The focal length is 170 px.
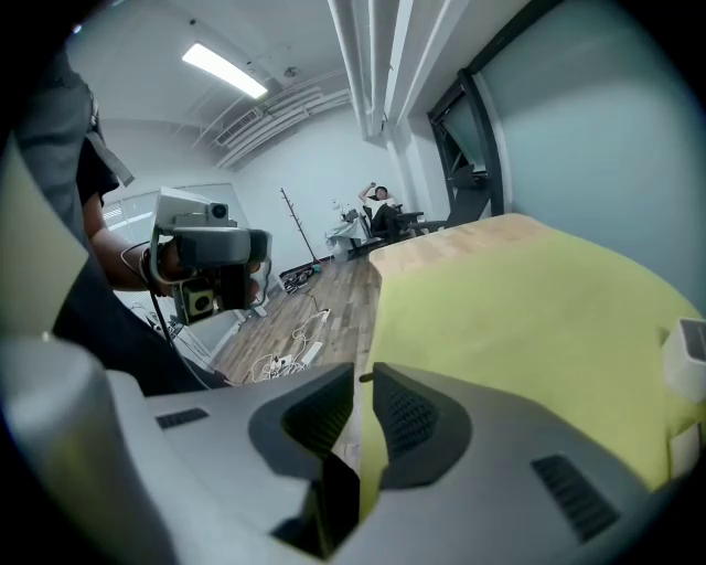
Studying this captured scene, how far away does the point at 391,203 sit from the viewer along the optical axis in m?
2.374

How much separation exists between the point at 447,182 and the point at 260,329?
300.1cm

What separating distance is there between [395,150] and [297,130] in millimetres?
1757

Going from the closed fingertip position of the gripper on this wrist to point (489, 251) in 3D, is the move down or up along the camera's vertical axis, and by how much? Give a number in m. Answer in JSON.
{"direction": "up", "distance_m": 0.141}

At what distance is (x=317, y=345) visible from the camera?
137.8cm

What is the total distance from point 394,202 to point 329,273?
5.228 feet

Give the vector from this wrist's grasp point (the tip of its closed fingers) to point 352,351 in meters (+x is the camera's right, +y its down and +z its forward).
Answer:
(-0.041, 0.514, 1.138)

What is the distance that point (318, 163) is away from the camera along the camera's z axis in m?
2.482

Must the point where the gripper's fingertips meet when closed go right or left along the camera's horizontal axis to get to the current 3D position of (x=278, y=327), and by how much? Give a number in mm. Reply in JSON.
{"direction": "left", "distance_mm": 947}

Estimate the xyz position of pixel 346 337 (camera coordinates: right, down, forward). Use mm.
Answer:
(-100, 501, 1395)

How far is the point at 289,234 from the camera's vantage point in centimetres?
300.0

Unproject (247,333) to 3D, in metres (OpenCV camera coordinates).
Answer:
(-1.474, 0.724, 1.917)

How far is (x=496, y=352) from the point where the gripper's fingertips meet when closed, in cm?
24.2

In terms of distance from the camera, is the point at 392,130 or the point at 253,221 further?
the point at 253,221

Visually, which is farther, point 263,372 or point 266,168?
point 266,168

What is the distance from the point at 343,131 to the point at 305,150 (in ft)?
2.407

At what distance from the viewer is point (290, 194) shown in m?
2.710

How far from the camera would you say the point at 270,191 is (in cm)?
269.7

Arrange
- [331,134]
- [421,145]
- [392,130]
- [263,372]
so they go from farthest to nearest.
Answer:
1. [331,134]
2. [392,130]
3. [421,145]
4. [263,372]

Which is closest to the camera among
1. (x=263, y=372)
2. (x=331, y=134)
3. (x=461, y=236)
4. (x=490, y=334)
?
(x=490, y=334)

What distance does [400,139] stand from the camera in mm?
2038

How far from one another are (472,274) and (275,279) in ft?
10.639

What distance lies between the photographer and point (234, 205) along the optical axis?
8.605ft

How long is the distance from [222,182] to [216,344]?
284.5cm

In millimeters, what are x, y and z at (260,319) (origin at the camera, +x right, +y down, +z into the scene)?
(-1393, 572, 2142)

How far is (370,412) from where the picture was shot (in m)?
0.196

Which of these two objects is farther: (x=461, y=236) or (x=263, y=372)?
(x=263, y=372)
